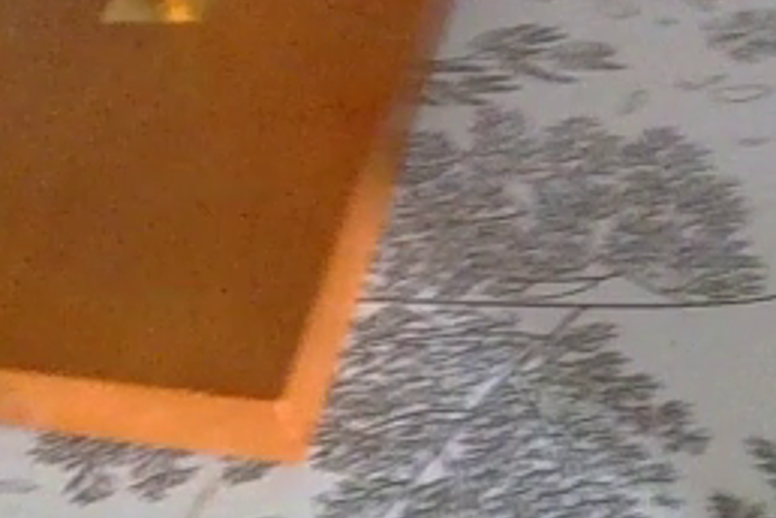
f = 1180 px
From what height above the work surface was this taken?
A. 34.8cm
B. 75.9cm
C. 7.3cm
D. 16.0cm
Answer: D
